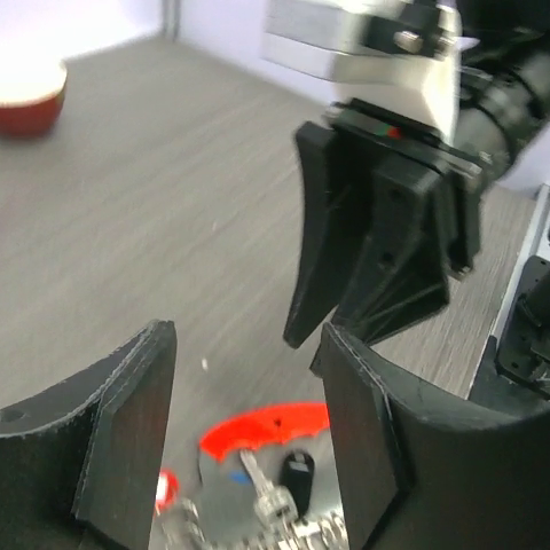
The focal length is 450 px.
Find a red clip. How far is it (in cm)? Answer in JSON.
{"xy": [265, 424], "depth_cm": 32.5}
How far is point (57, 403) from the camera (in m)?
0.082
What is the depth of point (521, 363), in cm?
39.7
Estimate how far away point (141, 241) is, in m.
0.437
